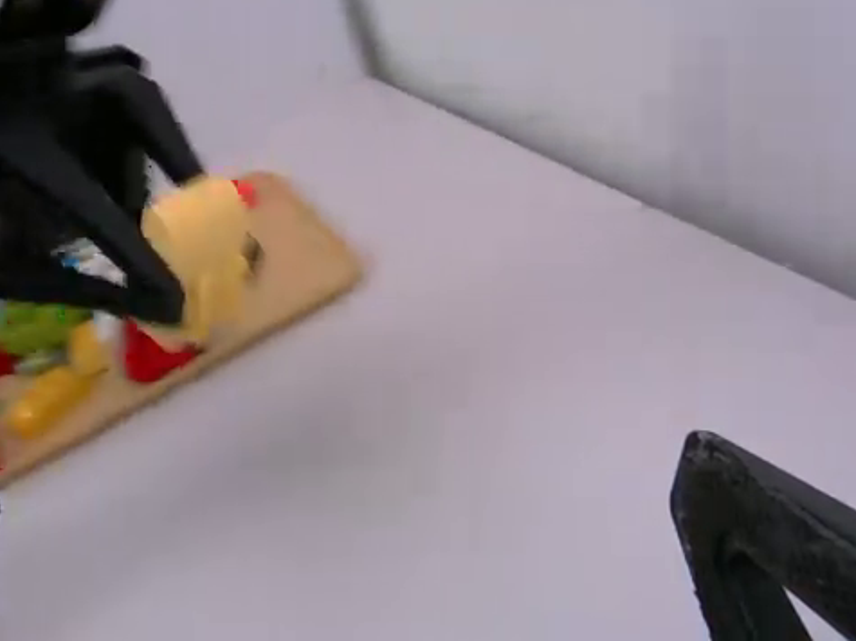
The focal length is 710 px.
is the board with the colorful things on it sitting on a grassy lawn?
no, it's on a pale, smooth surface.
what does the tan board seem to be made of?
it looks like it's made of wood.
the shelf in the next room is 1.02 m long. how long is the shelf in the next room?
1.02 m
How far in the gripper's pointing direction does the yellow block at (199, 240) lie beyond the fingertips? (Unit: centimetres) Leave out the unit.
12.9
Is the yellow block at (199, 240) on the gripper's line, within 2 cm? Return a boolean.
False
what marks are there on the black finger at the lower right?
pale scuffs and scratches
